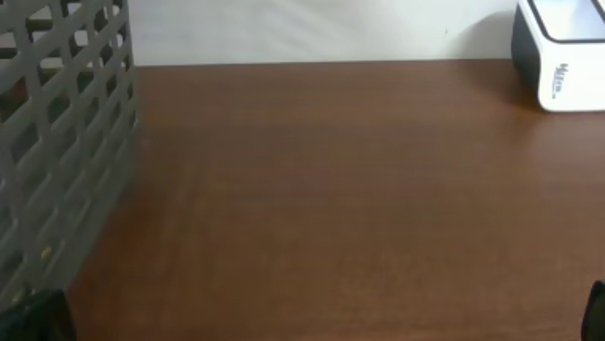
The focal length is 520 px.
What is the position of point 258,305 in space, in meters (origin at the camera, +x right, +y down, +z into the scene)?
(-0.026, 0.082, 0.325)

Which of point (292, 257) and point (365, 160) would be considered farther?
point (365, 160)

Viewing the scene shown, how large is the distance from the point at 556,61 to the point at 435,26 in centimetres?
16.6

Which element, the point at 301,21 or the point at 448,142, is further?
the point at 301,21

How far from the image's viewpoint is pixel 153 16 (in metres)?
0.611

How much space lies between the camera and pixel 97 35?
32.3 centimetres

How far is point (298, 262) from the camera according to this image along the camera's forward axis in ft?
1.160

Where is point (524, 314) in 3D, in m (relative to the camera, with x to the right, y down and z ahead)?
(0.133, 0.086, 0.306)

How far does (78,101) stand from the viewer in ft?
1.006

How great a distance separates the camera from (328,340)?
301 millimetres

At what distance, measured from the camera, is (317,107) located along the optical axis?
1.744 ft

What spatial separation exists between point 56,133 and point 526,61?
449 mm

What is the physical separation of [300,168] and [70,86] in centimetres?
20.0

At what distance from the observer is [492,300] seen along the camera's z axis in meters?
0.316

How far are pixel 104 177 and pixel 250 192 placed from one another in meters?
0.110

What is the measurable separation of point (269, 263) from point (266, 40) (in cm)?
34.6

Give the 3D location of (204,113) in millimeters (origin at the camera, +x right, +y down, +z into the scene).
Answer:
(-99, -58, 533)

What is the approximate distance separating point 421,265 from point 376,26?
13.70 inches

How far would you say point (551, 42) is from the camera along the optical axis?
47.8cm

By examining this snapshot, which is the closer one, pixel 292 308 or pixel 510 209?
pixel 292 308

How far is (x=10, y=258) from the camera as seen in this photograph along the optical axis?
258mm

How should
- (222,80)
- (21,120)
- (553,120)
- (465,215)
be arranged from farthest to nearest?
(222,80), (553,120), (465,215), (21,120)

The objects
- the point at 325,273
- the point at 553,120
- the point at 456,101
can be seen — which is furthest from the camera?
the point at 456,101
